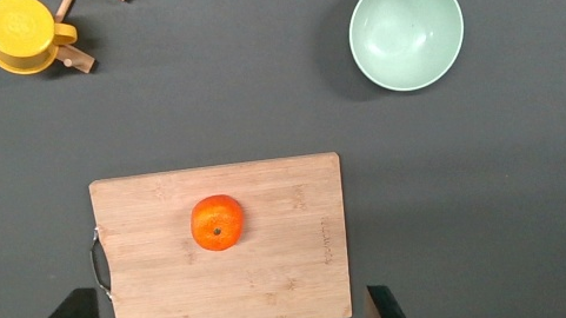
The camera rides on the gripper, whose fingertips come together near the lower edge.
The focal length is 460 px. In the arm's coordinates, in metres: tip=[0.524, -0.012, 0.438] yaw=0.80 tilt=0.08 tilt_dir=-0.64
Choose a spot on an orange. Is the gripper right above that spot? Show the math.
Orange: pixel (218, 214)
Where the gripper would land: (251, 135)
Gap right in the picture ≈ -0.042 m
Gap up in the picture ≈ -0.086 m
Picture right, in the arm's axes = (cos(yaw), sin(yaw)) = (cos(0.80), sin(0.80)) = (0.697, 0.717)
Picture up, in the arm's axes = (-sin(yaw), cos(yaw)) = (-0.717, 0.697)
Move = gap right * picture right + gap up * picture up = -0.042 * (0.697, 0.717) + (-0.086) * (-0.717, 0.697) = (0.032, -0.090) m
New position = tip + move = (0.524, -0.012) + (0.032, -0.090) = (0.556, -0.102) m
Distance to move = sqrt(0.032^2 + (-0.090)^2) = 0.096 m
Lined up (within 0.02 m)? 0.096 >= 0.02, so no
